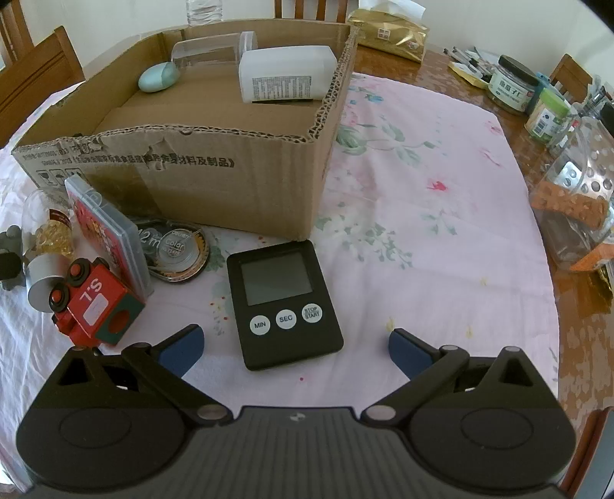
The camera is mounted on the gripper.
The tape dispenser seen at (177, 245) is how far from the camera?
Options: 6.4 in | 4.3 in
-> 6.4 in
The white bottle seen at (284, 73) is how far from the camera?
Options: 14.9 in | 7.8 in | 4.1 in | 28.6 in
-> 7.8 in
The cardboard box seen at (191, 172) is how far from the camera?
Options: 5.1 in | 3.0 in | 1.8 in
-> 5.1 in
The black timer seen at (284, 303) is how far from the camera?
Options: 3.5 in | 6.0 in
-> 6.0 in
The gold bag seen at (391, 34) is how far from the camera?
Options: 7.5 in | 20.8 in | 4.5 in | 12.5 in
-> 12.5 in
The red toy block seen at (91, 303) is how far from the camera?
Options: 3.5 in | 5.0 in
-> 5.0 in
